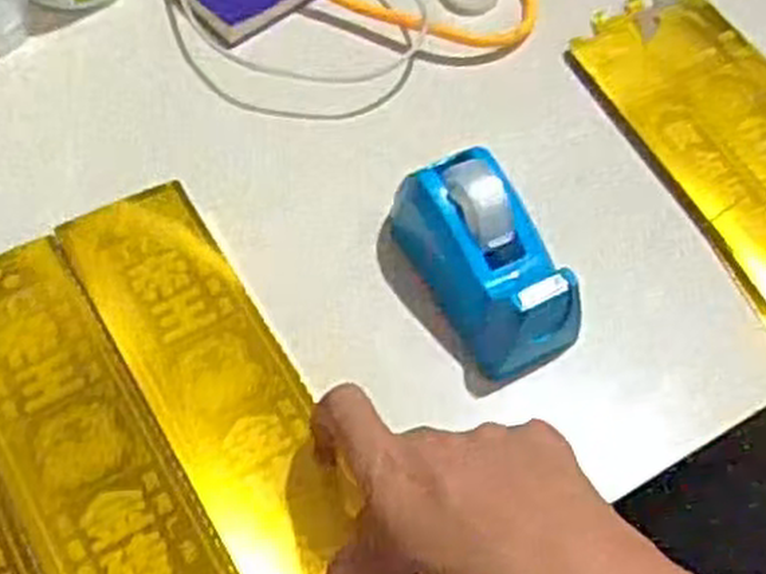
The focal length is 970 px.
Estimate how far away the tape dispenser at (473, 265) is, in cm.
49.4
